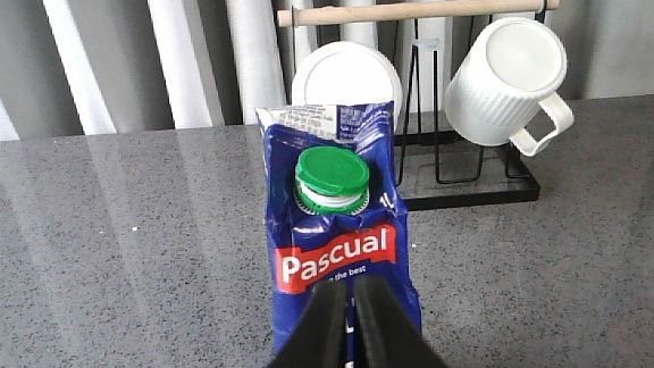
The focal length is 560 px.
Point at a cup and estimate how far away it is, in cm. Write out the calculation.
Location: (511, 73)
Edge pixels: (486, 144), (553, 33)
Size in pixels = √((553 − 486)² + (144 − 33)²) = 130 px
Actual size ≈ 11.0 cm
Distance from the camera = focal length × actual size / size in pixels = 560 × 11.0 / 130 = 47.4 cm
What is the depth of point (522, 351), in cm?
38.0
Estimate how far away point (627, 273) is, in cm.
44.4
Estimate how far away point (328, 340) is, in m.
0.09
